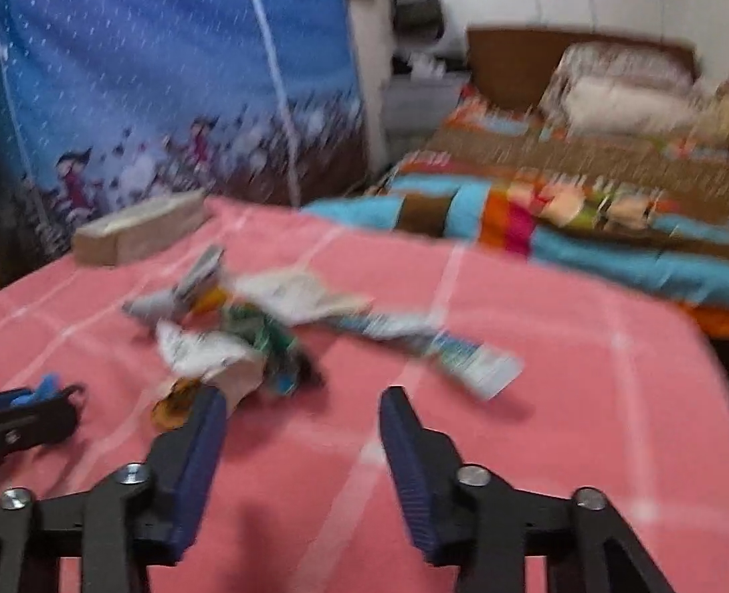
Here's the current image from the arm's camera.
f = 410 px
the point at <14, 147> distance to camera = 533 mm
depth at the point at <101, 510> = 57 mm
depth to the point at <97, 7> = 567 mm
